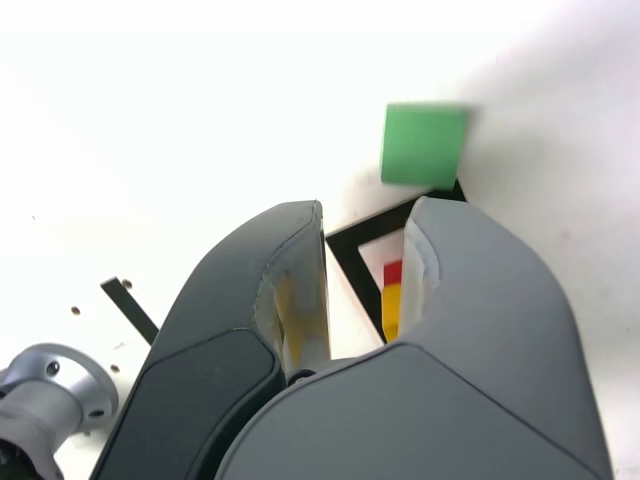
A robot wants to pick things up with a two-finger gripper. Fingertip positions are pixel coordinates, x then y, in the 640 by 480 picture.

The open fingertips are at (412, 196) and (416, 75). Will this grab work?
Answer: Yes

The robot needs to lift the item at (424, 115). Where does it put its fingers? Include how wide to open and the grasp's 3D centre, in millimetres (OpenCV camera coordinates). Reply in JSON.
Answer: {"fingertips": [[363, 137], [468, 143]], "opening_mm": 62, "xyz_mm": [59, -60, 232]}

